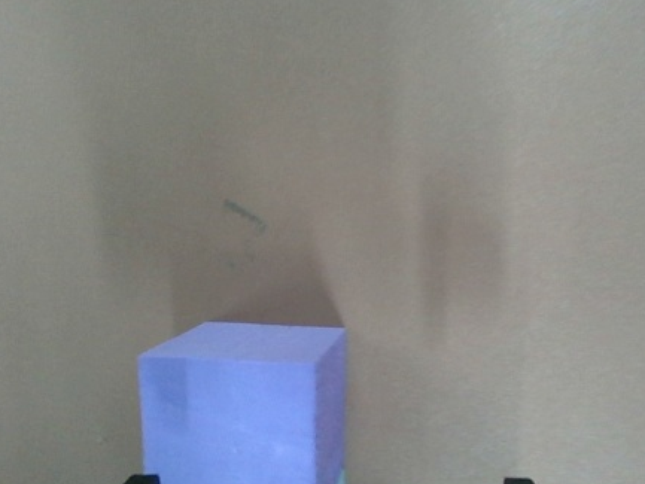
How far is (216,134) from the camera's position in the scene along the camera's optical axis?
9.47 inches

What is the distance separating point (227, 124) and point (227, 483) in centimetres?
13.7

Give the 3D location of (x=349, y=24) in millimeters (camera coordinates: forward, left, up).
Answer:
(229, -11, 83)

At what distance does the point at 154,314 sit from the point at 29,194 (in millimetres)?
74

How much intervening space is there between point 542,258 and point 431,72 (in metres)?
0.08

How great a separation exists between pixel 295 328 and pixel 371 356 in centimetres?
3.3

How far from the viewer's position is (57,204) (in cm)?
25.5

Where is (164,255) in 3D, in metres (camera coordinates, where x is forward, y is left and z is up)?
(0.247, 0.066, -0.006)

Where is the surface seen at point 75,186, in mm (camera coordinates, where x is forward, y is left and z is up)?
(253, 103, 23)

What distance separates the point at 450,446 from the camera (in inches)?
9.02

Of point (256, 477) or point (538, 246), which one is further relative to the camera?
point (538, 246)

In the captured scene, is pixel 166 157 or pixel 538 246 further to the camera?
pixel 166 157

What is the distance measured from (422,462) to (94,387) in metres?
0.15

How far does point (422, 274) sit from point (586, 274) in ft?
0.21

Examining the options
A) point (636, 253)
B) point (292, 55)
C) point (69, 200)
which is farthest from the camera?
point (69, 200)

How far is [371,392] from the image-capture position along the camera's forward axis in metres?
0.23

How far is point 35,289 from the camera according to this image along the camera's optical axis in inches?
10.20

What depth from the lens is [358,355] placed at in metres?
0.23

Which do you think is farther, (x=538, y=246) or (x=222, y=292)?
(x=222, y=292)

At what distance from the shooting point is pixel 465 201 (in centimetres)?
22.4

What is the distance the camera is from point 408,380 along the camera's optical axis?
231 mm

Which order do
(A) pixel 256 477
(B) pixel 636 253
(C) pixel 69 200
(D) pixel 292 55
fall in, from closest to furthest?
(A) pixel 256 477 → (B) pixel 636 253 → (D) pixel 292 55 → (C) pixel 69 200

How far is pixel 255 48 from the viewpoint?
23.6 centimetres
